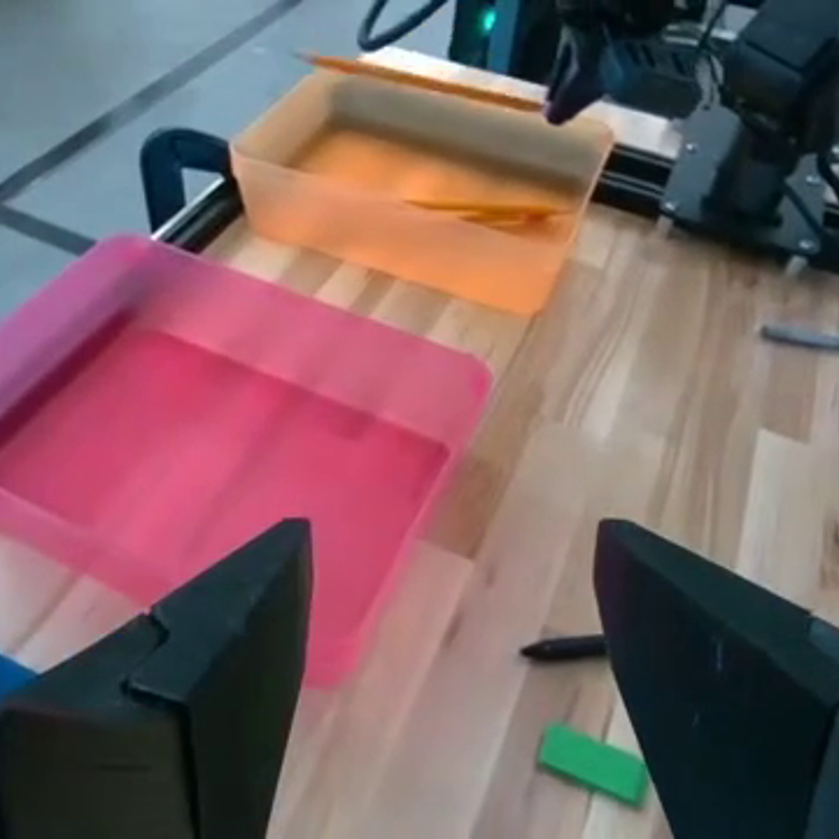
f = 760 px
(1) Relative to the green eraser, is steering to the left a move away from or toward it?
Solution: away from
(2) Is the green eraser inside a full-height crop that spans from the image's right edge to the gripper?
Solution: yes
